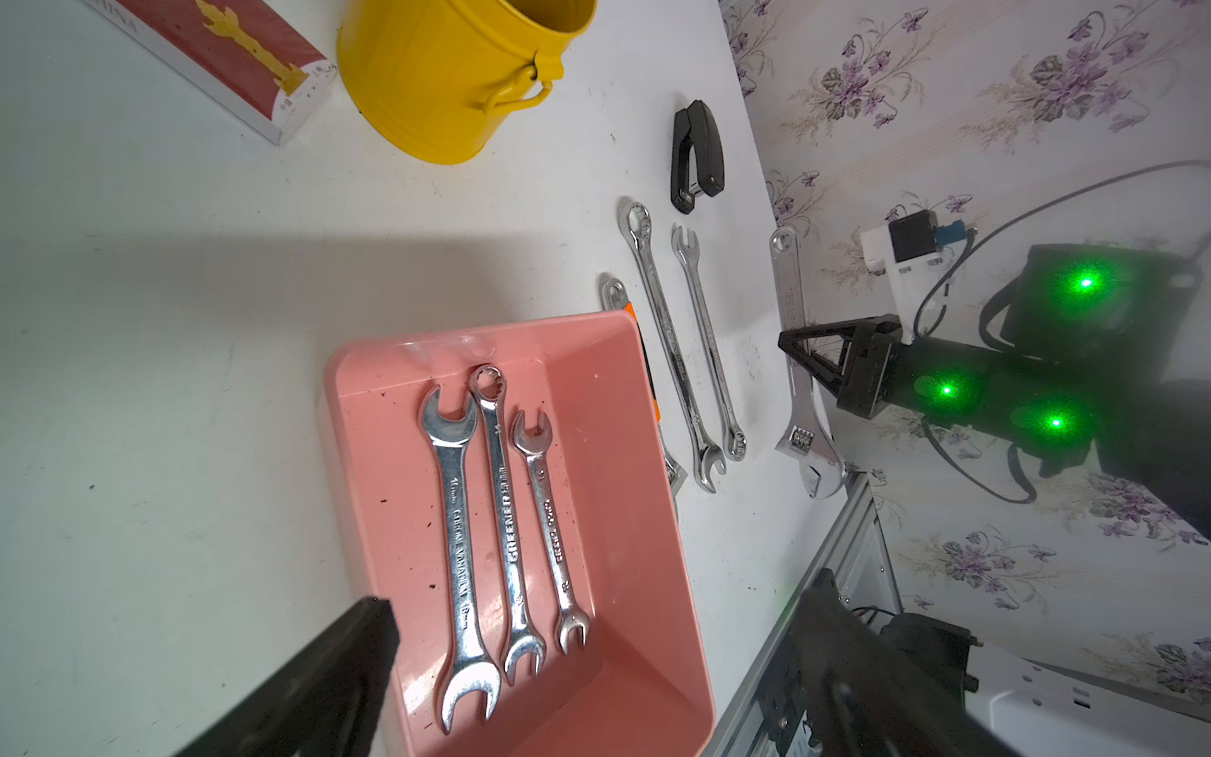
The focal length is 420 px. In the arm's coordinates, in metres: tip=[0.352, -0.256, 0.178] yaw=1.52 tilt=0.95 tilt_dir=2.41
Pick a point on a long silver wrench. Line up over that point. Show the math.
Long silver wrench: at (687, 253)
Where the gripper would land: (387, 533)
Error right in the image: about 0.266 m
Error up in the image: about 0.233 m
Image right, in the arm's axes = (cos(yaw), sin(yaw)) = (cos(1.52), sin(1.52)) = (0.051, 0.999)
Image up, in the arm's axes = (-sin(yaw), cos(yaw)) = (-0.999, 0.051)
Move = error right * image right + error up * image up = 0.266 * (0.051, 0.999) + 0.233 * (-0.999, 0.051) = (-0.219, 0.278) m
Goal = tip + move = (0.352, -0.256) + (-0.219, 0.278) = (0.133, 0.022) m
Length of the move = sqrt((-0.219)^2 + 0.278^2) = 0.354 m
Lined up to begin with (within 0.02 m)? 0.354 >= 0.02, so no
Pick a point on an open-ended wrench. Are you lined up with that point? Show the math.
Open-ended wrench: at (632, 216)
Where the gripper would land: (387, 533)
Error right in the image: about 0.185 m
Error up in the image: about 0.241 m
Image right, in the arm's axes = (cos(yaw), sin(yaw)) = (cos(1.52), sin(1.52)) = (0.051, 0.999)
Image up, in the arm's axes = (-sin(yaw), cos(yaw)) = (-0.999, 0.051)
Move = error right * image right + error up * image up = 0.185 * (0.051, 0.999) + 0.241 * (-0.999, 0.051) = (-0.231, 0.197) m
Goal = tip + move = (0.352, -0.256) + (-0.231, 0.197) = (0.121, -0.059) m
Length of the move = sqrt((-0.231)^2 + 0.197^2) = 0.304 m
Lined up (within 0.02 m)? 0.304 >= 0.02, so no
